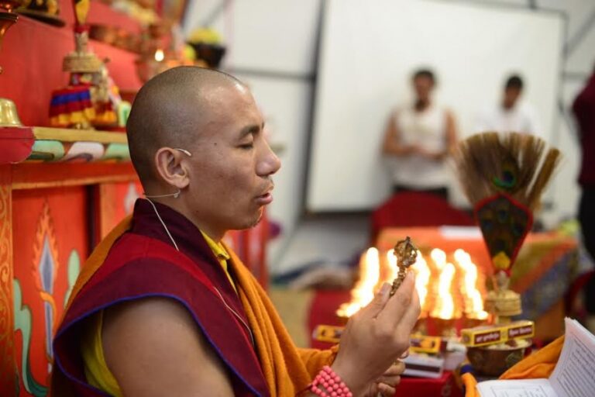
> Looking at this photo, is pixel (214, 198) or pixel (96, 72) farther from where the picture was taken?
pixel (96, 72)
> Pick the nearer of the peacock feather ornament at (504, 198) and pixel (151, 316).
pixel (151, 316)
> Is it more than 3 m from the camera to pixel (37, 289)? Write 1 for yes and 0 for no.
0
